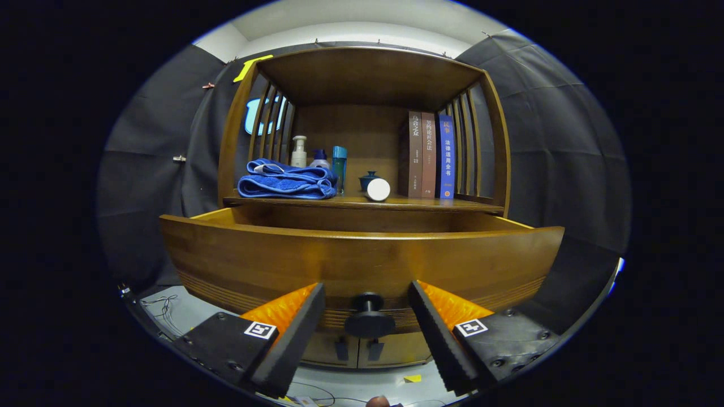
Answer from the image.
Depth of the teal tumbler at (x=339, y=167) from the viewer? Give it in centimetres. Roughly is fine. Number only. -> 47
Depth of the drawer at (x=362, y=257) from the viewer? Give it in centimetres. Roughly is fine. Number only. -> 14
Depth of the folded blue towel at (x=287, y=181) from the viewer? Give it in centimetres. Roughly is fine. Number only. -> 29
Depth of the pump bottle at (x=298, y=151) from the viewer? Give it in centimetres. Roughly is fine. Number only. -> 47
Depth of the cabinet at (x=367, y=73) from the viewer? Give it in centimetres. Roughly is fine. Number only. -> 35
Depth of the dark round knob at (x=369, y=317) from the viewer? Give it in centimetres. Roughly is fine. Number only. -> 11
